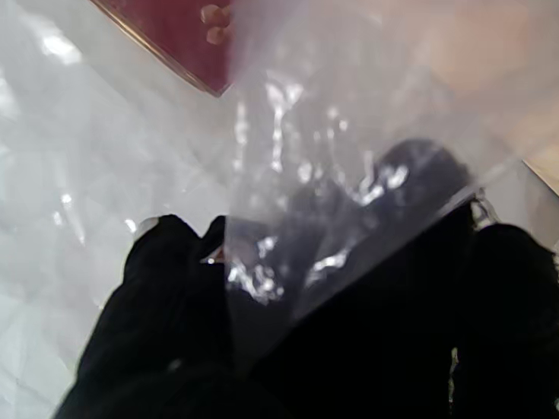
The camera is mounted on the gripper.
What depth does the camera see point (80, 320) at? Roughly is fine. roughly 44 centimeters
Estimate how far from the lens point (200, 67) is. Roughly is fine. roughly 19 centimeters
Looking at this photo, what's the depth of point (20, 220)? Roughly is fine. roughly 43 centimeters
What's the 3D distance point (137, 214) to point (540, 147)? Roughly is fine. roughly 40 centimeters
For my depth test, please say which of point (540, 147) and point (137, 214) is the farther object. point (137, 214)
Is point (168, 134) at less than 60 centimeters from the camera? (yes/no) yes
